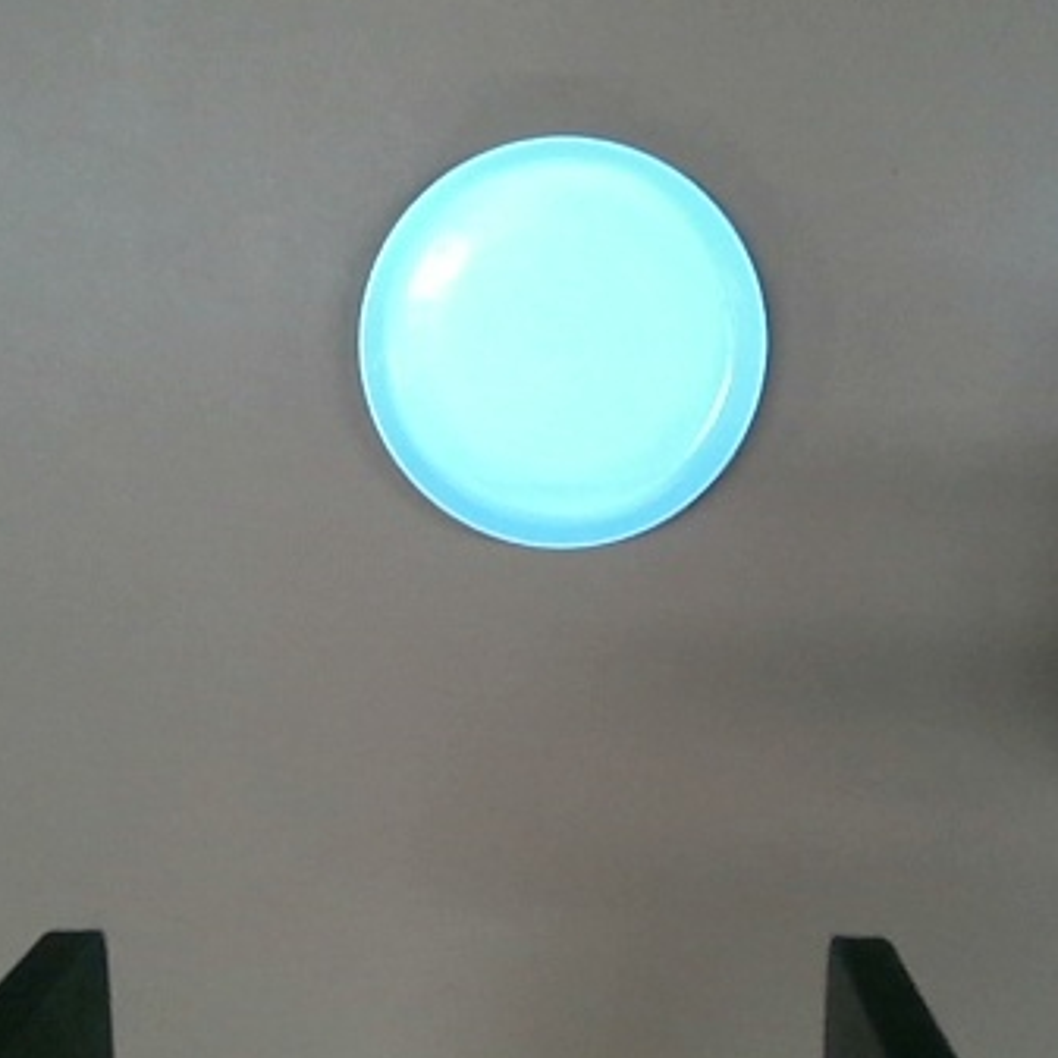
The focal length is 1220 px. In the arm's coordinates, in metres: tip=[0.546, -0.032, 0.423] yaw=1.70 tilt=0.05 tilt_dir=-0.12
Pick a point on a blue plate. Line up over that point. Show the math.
Blue plate: pixel (566, 340)
Spot straight below the gripper: (533, 555)
Gap right in the picture ≈ 0.017 m
Gap up in the picture ≈ 0.099 m
Picture right, in the arm's axes = (cos(yaw), sin(yaw)) = (cos(1.70), sin(1.70)) = (-0.129, 0.992)
Picture up, in the arm's axes = (-sin(yaw), cos(yaw)) = (-0.992, -0.129)
Move = gap right * picture right + gap up * picture up = 0.017 * (-0.129, 0.992) + 0.099 * (-0.992, -0.129) = (-0.100, 0.004) m
Target = tip + move = (0.546, -0.032) + (-0.100, 0.004) = (0.446, -0.028) m
Length of the move = sqrt((-0.100)^2 + 0.004^2) = 0.100 m
Lined up to begin with (within 0.02 m)? 0.100 >= 0.02, so no
